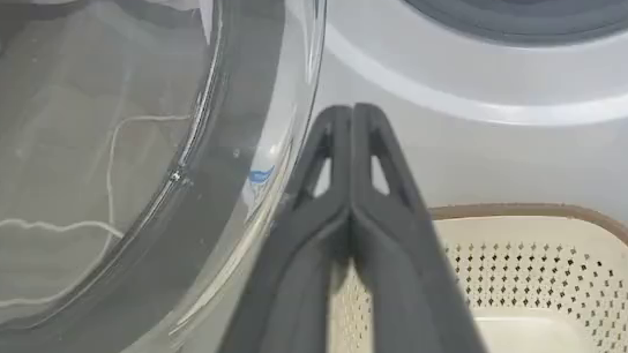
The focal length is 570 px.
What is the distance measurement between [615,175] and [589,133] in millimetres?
65

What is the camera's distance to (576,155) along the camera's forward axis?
53.7 centimetres

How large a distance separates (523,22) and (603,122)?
0.408ft

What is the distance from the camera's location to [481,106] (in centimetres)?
53.3

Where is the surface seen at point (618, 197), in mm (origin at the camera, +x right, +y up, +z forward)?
(310, -24, 566)

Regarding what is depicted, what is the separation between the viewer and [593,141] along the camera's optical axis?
520 millimetres

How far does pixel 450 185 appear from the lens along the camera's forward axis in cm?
60.1

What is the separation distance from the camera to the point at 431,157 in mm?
578

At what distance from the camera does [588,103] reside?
0.506 meters

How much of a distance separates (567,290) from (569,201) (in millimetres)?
96

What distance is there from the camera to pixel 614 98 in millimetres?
496

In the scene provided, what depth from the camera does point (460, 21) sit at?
0.482 m

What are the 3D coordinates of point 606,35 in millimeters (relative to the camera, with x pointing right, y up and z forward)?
(252, 120, 459)

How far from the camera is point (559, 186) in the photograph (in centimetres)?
57.0

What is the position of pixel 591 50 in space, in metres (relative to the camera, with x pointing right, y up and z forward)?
(0.244, 0.109, 0.472)
